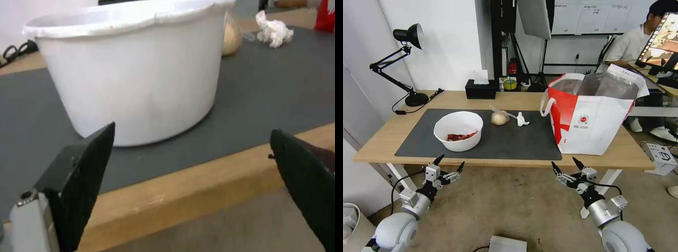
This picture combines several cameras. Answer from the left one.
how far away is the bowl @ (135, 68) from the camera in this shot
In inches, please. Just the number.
6.4
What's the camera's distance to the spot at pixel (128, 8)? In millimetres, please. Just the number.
336
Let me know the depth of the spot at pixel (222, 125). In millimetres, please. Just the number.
223
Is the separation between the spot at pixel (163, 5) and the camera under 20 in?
Yes
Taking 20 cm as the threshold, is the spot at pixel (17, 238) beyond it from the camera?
No
